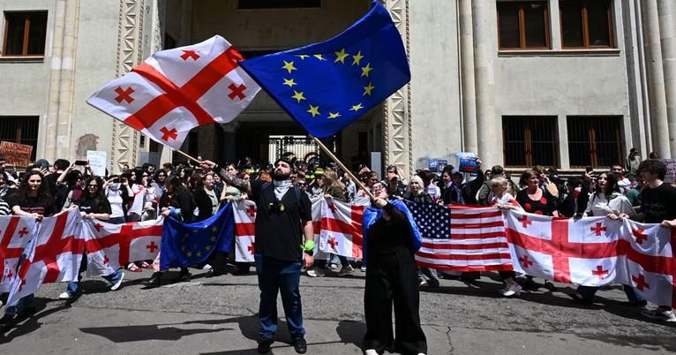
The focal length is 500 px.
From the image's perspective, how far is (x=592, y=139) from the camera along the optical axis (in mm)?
17731

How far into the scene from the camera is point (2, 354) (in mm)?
5155

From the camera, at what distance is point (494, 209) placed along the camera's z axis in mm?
8711

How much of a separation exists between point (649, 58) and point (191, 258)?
16216 mm

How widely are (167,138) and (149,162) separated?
12.1 m

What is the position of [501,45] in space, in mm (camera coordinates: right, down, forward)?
(5610, -4615, 17859)

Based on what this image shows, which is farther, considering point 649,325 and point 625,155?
point 625,155

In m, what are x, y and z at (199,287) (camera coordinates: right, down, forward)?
(-2.31, 1.79, 8.26)

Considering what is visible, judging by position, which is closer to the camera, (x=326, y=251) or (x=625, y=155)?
(x=326, y=251)

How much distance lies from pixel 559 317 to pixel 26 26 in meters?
19.5

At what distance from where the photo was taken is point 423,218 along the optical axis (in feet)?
29.5

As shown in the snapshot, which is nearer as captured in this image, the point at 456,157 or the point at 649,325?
the point at 649,325

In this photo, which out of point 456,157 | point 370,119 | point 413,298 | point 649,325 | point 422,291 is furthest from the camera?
point 370,119

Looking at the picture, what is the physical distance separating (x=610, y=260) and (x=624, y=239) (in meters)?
0.36

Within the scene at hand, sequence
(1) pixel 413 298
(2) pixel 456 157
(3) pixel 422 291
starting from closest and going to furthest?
(1) pixel 413 298
(3) pixel 422 291
(2) pixel 456 157

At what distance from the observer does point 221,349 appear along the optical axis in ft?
17.9

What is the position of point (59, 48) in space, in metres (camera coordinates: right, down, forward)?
(-10.08, -4.66, 17.05)

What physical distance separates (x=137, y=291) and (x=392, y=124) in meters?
11.1

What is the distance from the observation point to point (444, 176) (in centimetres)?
1267

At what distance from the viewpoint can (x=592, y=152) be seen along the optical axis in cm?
1770

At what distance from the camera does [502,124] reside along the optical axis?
1768 cm

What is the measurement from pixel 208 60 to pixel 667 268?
21.9 feet

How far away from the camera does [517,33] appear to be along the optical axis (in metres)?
17.9
